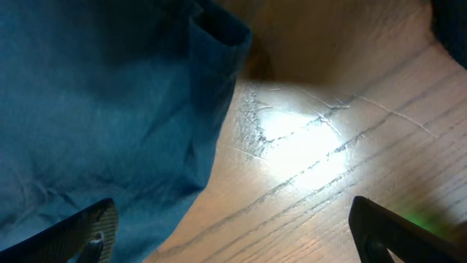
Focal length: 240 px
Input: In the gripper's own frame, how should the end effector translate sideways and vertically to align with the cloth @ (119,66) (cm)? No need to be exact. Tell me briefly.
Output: You'd move 6 centimeters left and 5 centimeters up.
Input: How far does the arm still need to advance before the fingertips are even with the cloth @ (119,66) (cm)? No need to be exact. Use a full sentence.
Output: The forward offset of the cloth @ (119,66) from the gripper's fingertips along the gripper's axis is 6 centimeters.
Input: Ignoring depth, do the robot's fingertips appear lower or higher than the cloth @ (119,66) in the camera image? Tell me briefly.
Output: In the camera image, the robot's fingertips appear lower than the cloth @ (119,66).
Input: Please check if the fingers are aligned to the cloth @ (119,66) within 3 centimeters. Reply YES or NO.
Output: NO
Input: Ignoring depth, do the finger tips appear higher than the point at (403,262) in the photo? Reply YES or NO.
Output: YES.
